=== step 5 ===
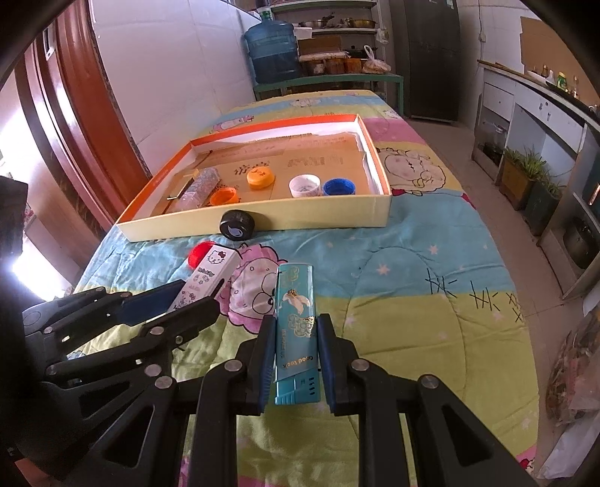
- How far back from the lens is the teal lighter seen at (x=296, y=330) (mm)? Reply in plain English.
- The teal lighter seen at (x=296, y=330) sits about 114 millimetres away.
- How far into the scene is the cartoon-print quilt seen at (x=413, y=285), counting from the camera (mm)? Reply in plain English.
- The depth is 147 millimetres.
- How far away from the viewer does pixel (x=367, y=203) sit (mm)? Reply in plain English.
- Approximately 167 millimetres.
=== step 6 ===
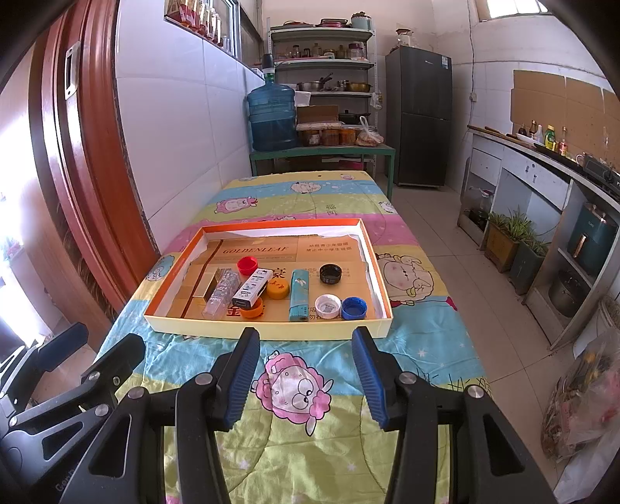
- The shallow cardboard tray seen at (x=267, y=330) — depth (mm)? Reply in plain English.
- Close to 241 millimetres.
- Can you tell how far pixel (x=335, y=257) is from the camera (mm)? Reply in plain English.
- Roughly 368 millimetres.
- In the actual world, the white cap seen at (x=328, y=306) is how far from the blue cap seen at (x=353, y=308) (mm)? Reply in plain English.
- Roughly 32 millimetres in a straight line.
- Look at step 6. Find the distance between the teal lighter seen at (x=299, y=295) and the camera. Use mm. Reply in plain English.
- 291 millimetres or so.
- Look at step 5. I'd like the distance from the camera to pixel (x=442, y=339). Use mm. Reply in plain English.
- It's 118 millimetres away.
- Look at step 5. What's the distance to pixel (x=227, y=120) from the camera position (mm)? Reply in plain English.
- I'd estimate 522 millimetres.
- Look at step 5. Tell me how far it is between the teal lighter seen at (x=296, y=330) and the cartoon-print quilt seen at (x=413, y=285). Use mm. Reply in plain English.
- Close to 90 millimetres.
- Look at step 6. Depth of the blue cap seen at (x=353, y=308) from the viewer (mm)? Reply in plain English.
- The camera is 279 millimetres from the blue cap seen at (x=353, y=308).
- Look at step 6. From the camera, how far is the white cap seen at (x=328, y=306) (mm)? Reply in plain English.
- 285 millimetres, roughly.
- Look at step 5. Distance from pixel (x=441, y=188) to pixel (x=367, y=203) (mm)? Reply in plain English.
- Just about 115 millimetres.
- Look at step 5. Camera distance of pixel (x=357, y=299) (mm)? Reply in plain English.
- It's about 148 millimetres away.
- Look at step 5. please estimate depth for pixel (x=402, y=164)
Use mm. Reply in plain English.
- The camera is 244 millimetres from pixel (x=402, y=164).
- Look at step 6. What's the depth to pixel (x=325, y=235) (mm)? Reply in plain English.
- Roughly 421 millimetres from the viewpoint.
